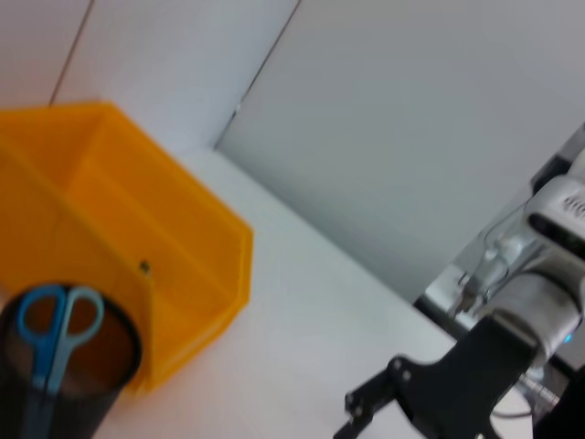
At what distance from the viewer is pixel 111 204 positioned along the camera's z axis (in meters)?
0.523

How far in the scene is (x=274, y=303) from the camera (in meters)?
0.630

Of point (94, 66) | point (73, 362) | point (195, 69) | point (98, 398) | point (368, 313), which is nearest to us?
point (98, 398)

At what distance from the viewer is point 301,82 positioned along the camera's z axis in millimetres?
794

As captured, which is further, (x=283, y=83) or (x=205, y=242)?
(x=283, y=83)

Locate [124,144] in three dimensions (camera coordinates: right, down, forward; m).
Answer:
(-0.146, -0.070, 0.506)

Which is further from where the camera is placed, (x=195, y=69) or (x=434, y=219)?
(x=434, y=219)

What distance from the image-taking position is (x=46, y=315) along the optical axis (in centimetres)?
35.0

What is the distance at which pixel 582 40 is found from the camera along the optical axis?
65.2 cm

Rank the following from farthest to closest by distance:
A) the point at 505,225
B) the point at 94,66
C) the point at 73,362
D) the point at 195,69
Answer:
the point at 505,225 > the point at 195,69 > the point at 94,66 > the point at 73,362

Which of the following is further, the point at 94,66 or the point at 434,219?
the point at 434,219

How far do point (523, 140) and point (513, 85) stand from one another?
73 millimetres

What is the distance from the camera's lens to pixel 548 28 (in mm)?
658

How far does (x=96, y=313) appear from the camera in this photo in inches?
14.02

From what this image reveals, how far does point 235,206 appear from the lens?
74.7cm

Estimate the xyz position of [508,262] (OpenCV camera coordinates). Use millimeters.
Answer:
(698, 130, 1761)

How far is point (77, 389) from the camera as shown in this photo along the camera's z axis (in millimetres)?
386

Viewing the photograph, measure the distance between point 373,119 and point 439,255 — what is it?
8.73 inches

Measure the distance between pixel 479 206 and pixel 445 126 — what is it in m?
0.122

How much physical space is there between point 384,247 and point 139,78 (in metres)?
0.449

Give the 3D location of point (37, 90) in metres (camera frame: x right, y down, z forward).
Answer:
(-0.193, -0.102, 0.437)

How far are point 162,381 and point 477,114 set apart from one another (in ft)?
1.721

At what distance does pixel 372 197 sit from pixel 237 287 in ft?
1.247
